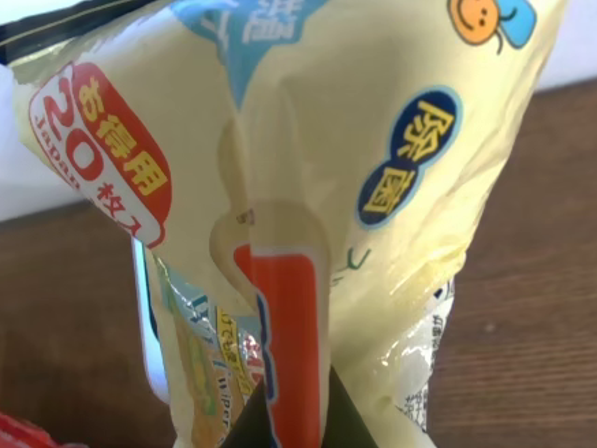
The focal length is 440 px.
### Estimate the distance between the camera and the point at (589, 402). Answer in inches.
About 6.6 in

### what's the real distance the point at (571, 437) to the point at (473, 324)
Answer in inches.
About 2.1 in

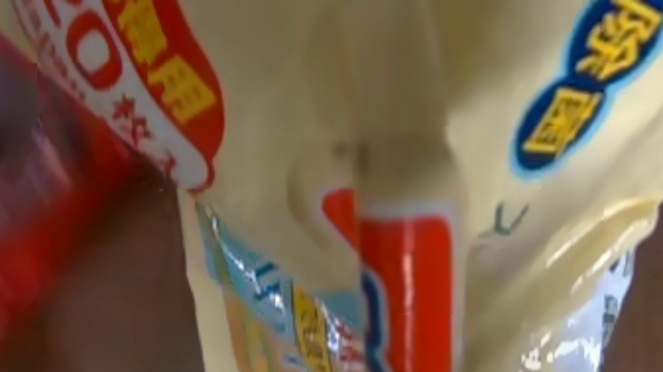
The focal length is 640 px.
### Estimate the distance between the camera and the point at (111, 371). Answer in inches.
About 9.0 in

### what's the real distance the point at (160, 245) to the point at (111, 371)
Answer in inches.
About 1.8 in

